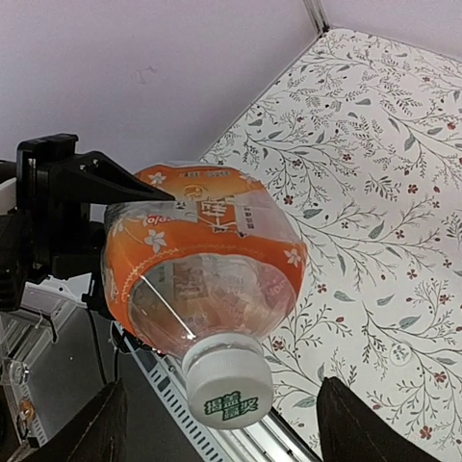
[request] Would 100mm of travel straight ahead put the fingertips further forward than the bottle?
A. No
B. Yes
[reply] B. Yes
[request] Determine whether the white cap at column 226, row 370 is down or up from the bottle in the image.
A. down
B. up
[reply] A. down
